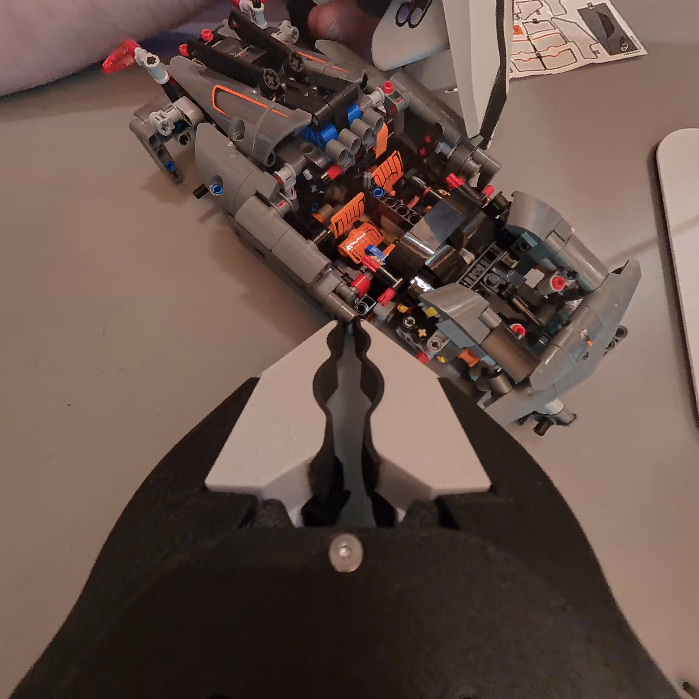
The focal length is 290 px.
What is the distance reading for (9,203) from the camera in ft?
0.61

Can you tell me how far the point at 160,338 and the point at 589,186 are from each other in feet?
0.94

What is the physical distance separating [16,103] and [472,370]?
1.159 feet

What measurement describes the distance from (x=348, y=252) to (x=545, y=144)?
176mm

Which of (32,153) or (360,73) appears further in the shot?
(32,153)

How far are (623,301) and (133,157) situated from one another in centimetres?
29.8

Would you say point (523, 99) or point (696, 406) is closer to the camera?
point (696, 406)

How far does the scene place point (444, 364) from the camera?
16.2cm

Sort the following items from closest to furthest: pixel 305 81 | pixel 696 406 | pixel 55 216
pixel 305 81 < pixel 696 406 < pixel 55 216

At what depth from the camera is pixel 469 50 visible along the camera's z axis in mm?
126

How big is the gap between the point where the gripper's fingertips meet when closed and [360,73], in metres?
0.12

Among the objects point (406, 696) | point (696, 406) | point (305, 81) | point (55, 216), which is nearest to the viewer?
point (406, 696)

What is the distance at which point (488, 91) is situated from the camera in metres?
0.14

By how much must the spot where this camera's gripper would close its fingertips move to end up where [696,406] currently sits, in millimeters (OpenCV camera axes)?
(186, 46, 5)

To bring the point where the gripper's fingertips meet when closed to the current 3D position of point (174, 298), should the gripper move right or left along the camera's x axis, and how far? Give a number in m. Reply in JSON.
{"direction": "left", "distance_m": 0.104}

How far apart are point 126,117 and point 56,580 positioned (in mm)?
280

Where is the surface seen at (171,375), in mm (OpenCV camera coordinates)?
(-98, 15, 162)

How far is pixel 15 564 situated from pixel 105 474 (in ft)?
0.17

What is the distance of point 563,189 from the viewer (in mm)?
195

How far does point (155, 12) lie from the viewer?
0.19 m

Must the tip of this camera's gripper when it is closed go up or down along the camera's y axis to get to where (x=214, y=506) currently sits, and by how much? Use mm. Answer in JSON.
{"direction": "down", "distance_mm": 47}

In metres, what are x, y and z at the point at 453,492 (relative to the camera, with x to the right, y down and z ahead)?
(0.022, 0.031, 0.063)

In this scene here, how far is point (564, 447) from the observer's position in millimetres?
154

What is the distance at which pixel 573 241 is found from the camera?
129mm

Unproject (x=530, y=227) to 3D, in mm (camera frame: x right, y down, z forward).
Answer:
(79, -53, 128)

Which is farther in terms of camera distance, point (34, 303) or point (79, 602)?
point (34, 303)

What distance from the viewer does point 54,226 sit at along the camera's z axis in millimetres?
184
